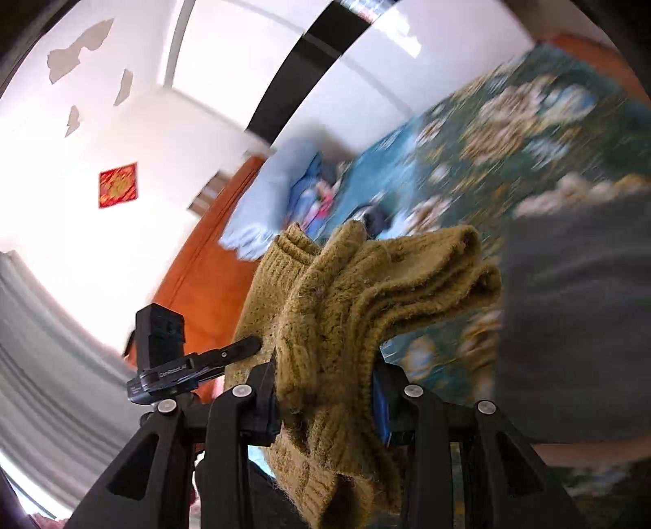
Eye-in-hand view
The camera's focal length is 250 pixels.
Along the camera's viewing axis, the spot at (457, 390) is 31cm out.
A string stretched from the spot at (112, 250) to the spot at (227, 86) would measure 147cm.
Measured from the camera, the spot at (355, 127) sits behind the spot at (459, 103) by 82cm.
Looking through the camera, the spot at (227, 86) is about 140cm away.
